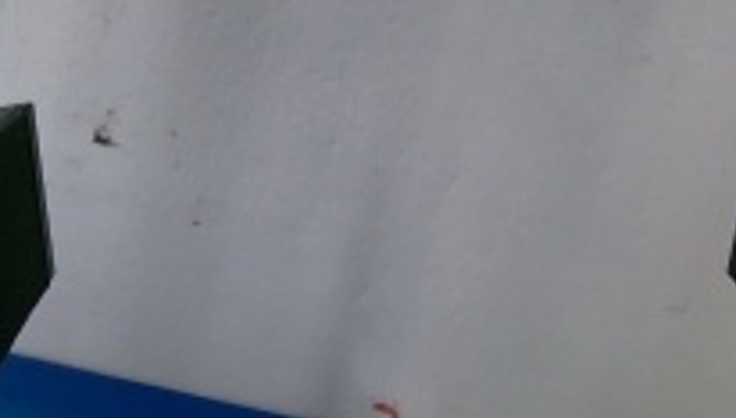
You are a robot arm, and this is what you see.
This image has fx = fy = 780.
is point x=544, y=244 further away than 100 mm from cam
yes
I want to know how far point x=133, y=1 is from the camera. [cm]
24 cm
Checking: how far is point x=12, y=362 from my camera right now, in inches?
11 in
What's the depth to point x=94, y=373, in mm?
281 mm
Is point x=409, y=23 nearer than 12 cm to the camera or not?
no
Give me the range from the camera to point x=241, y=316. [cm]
27 cm
